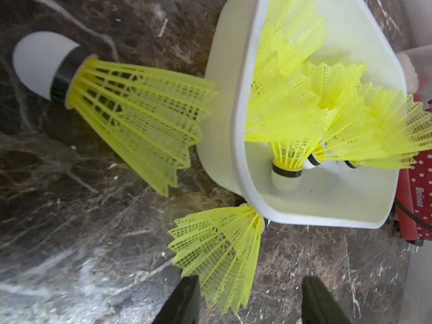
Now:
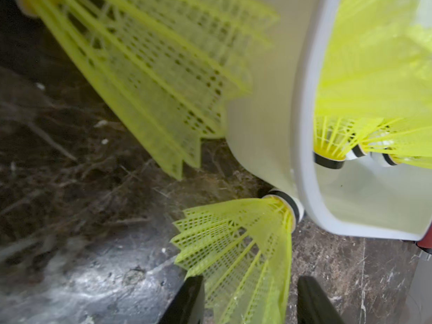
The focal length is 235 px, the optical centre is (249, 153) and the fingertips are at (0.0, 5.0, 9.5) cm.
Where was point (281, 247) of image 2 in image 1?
[254, 243]
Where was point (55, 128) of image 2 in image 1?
[83, 173]
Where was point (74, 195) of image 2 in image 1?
[97, 217]
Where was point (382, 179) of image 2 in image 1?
[348, 181]
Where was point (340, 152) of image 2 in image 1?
[296, 163]
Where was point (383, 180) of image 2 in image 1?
[348, 181]
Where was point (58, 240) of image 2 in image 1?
[88, 250]
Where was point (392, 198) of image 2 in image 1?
[357, 196]
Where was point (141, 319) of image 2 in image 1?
[149, 310]
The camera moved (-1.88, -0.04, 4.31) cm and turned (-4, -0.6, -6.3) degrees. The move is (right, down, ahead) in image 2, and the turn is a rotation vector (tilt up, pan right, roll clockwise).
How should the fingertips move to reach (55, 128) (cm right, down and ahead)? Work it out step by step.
Match in image 1: (83, 173)
Lens distortion: small
Corrected for the turn = (83, 173) rotated by (4, 0.6, 6.3) degrees = (87, 138)
Disparity in x = 87 − 55 = 32 px
Pixels from centre = 87 − 249 = -162 px
Depth = (focal length × move right − pixels from centre × move ahead) ÷ disparity = (235 × (-1.88) − (-162) × 4.31) ÷ 32 = (-441.8 − (-698.22)) ÷ 32 = 256.42 ÷ 32 = 8.0 cm
Right of the camera = (x − centre x) × depth ÷ focal length = (55 − 249) × 8.0 ÷ 235 = -6.6 cm
Down from the camera = (y − centre y) × depth ÷ focal length = (128 − 153) × 8.0 ÷ 235 = -0.9 cm
From the fingertips = (right, down, depth) − fingertips = (-6.6, -0.9, 8.0) − (0.0, 5.0, 9.5) = (-6.6, -5.9, -1.5) cm
If I closed now, would that point be between the fingertips? no
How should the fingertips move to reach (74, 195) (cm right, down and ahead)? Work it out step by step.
Match in image 1: (97, 217)
Lens distortion: small
Corrected for the turn = (97, 217) rotated by (4, 0.6, 6.3) degrees = (97, 183)
Disparity in x = 97 − 74 = 23 px
Pixels from centre = 97 − 249 = -152 px
Depth = (focal length × move right − pixels from centre × move ahead) ÷ disparity = (235 × (-1.88) − (-152) × 4.31) ÷ 23 = (-441.8 − (-655.12)) ÷ 23 = 213.32 ÷ 23 = 9.3 cm
Right of the camera ≈ -6.9 cm
Down from the camera ≈ 1.5 cm
From the fingertips = (right, down, depth) − fingertips = (-6.9, 1.5, 9.3) − (0.0, 5.0, 9.5) = (-6.9, -3.5, -0.2) cm
If I closed now, would that point be between the fingertips? no
